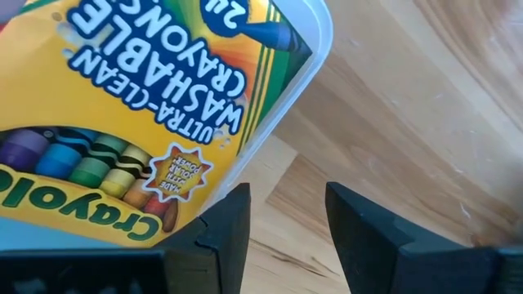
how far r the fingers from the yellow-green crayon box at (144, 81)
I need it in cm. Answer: 6.8 cm
